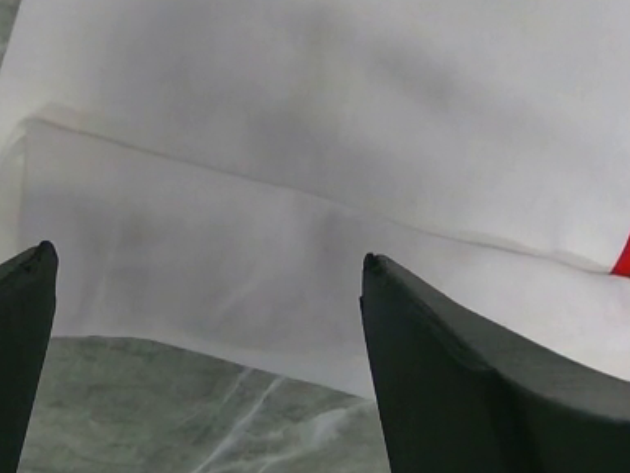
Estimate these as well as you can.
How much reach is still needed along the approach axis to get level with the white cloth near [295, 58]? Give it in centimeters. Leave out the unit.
6.9
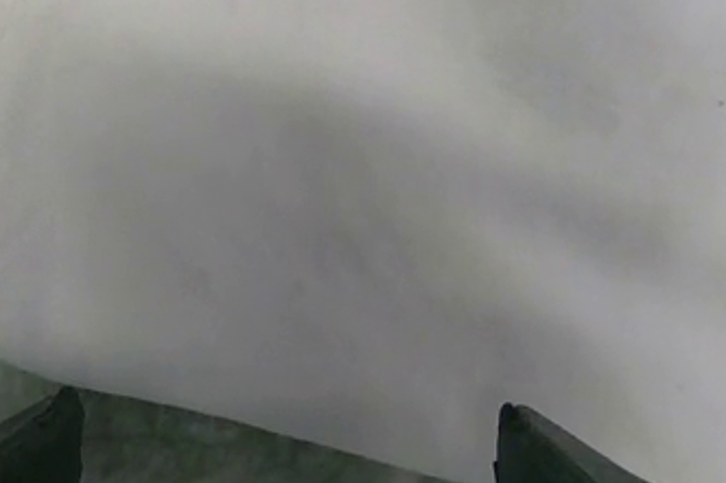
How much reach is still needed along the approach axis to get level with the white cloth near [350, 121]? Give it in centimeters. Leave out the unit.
4.7
